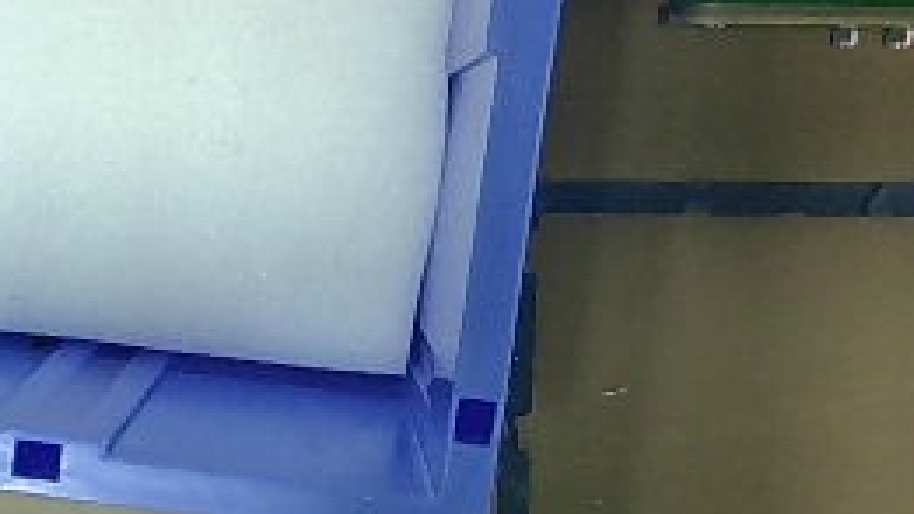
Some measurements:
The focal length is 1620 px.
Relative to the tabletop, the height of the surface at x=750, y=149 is 0 inches.
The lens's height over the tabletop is 19 inches.
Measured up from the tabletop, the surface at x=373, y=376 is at 1 inch.
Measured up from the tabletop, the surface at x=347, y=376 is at 1 inch.
